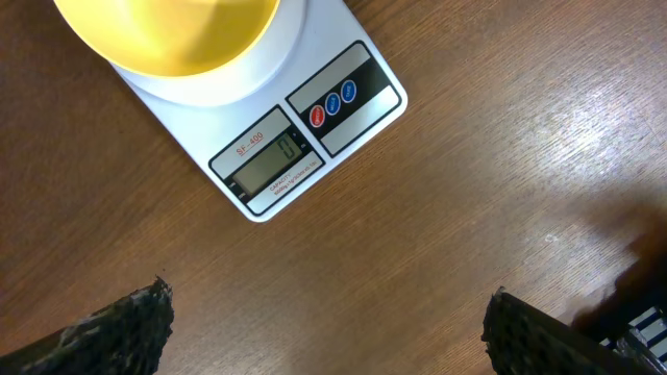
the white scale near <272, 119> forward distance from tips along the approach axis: 0.169m
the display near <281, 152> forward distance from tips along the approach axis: 0.165m
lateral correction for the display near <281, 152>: Left
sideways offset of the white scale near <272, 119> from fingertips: Left by 0.044m
